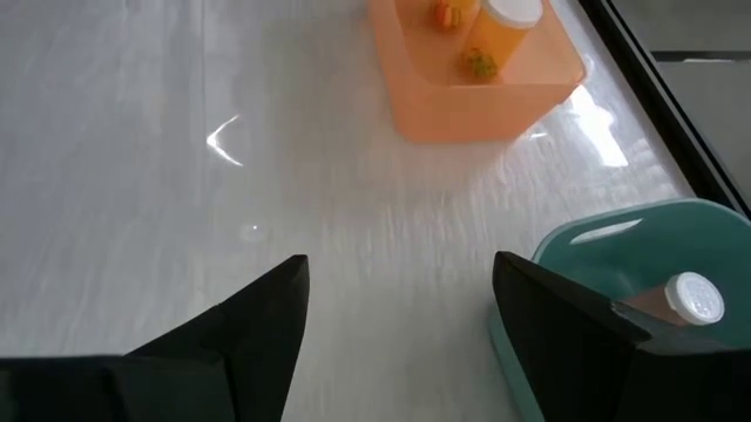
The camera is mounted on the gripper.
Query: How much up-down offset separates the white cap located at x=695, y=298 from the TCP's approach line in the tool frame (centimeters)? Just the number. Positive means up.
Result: -5.2
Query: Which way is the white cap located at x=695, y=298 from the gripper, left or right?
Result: right
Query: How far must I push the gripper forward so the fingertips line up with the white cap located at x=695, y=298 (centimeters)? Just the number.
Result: 6.5
